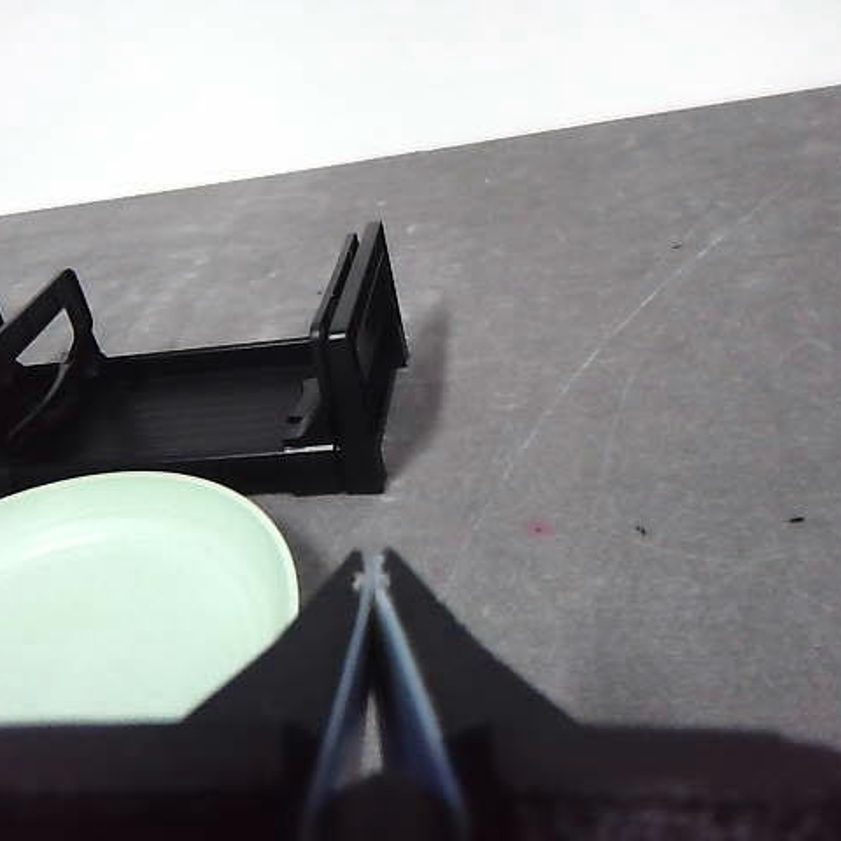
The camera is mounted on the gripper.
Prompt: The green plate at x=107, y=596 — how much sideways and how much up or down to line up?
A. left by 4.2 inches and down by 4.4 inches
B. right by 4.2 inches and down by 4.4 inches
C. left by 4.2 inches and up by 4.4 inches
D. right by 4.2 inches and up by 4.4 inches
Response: A

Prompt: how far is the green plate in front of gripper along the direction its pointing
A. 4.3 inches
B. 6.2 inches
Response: B

